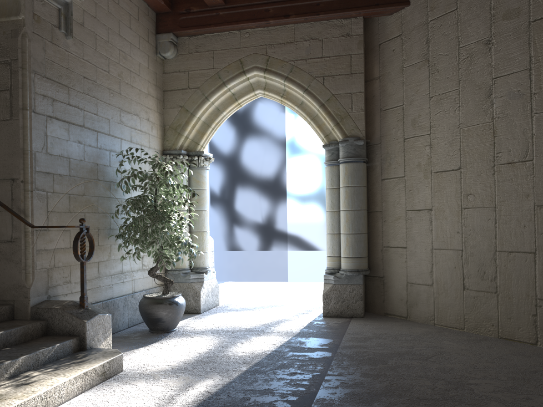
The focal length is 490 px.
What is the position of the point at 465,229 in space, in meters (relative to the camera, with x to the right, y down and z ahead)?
(1.61, 0.22, 4.07)

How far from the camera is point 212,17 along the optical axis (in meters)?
5.11

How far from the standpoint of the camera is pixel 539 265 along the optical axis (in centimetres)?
352

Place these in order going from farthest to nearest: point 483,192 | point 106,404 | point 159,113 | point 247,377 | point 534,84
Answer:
1. point 159,113
2. point 483,192
3. point 534,84
4. point 247,377
5. point 106,404

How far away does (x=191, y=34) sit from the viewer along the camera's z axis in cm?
526

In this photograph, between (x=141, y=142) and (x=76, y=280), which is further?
(x=141, y=142)

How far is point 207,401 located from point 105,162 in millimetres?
2462

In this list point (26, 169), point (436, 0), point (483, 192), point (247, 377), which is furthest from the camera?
point (436, 0)

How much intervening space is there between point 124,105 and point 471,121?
3.03 metres

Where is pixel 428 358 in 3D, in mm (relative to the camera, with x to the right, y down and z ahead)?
(1053, 1041, 3242)

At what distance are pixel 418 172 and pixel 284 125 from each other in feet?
9.25

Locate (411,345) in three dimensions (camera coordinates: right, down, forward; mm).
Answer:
(1048, 1059, 3615)

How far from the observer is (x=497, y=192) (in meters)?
3.83

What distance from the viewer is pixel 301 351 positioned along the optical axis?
349 centimetres

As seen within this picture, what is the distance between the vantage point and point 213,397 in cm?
255

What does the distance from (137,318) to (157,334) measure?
1.72 feet

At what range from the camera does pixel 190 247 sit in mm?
4151

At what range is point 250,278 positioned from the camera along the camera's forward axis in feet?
37.3

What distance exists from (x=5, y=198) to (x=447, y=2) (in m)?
3.82

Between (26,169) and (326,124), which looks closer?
(26,169)

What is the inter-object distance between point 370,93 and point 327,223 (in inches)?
54.8

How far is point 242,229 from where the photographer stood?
23.0ft

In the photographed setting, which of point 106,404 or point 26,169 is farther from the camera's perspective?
point 26,169
